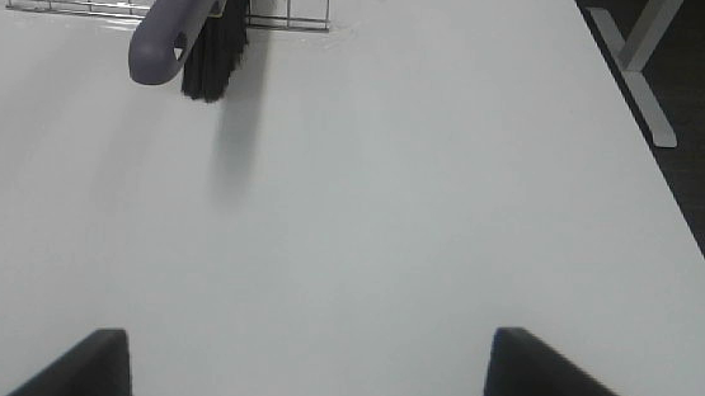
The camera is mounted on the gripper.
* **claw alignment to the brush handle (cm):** left 7.5 and up 3.4
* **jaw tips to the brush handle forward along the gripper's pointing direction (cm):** 26.3
